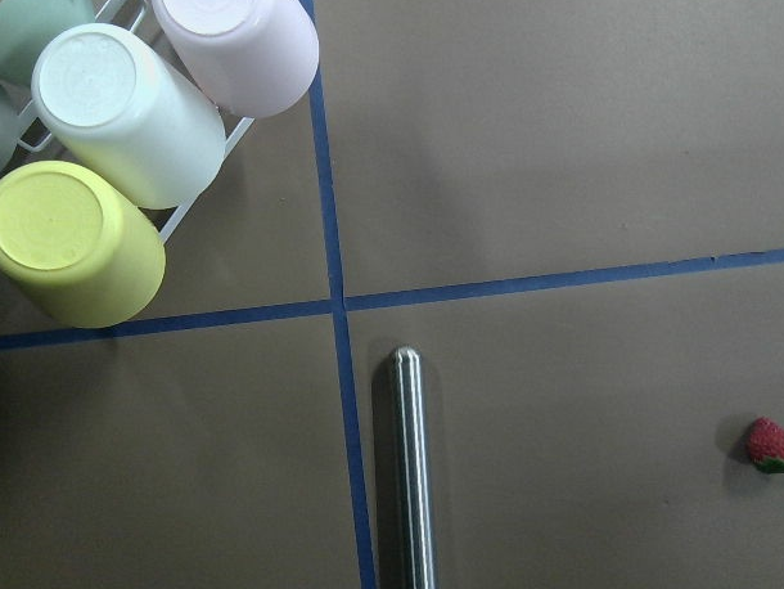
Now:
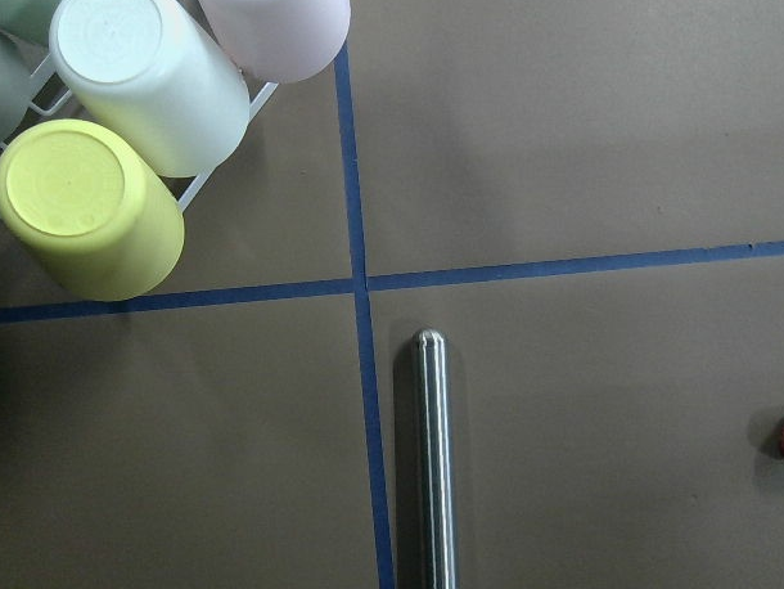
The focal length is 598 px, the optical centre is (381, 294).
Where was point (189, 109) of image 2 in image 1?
[164, 147]
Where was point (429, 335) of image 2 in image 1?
[405, 352]
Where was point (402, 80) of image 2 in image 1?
[375, 109]
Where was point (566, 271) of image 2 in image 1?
[535, 288]
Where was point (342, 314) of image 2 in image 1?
[321, 334]
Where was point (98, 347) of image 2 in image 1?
[87, 372]
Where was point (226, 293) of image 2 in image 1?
[210, 317]
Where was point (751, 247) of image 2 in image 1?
[713, 260]
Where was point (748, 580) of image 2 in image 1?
[721, 583]
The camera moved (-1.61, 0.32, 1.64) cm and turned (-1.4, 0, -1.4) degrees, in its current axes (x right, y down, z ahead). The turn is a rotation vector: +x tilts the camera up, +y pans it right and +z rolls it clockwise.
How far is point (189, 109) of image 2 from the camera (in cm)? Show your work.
In image 1: (164, 147)
Lens distortion: small
Without the rotation = (164, 147) rotated by (1.4, 0, 1.4) degrees = (166, 126)
Disparity in x = 166 - 189 = -23 px
Pixels from centre = 166 - 381 = -215 px
Depth = (focal length * move right - pixels from centre * move ahead) / disparity = (598 * (-1.61) - (-215) * 1.64) / (-23) = (-962.78 - (-352.6)) / (-23) = -610.18 / (-23) = 26.5 cm
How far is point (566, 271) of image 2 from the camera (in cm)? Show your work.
In image 1: (535, 288)
Lens distortion: small
Without the rotation = (535, 288) rotated by (1.4, 0, 1.4) degrees = (535, 277)
Disparity in x = 535 - 566 = -31 px
Pixels from centre = 535 - 381 = 154 px
Depth = (focal length * move right - pixels from centre * move ahead) / disparity = (598 * (-1.61) - 154 * 1.64) / (-31) = (-962.78 - 252.56) / (-31) = -1215.34 / (-31) = 39.2 cm
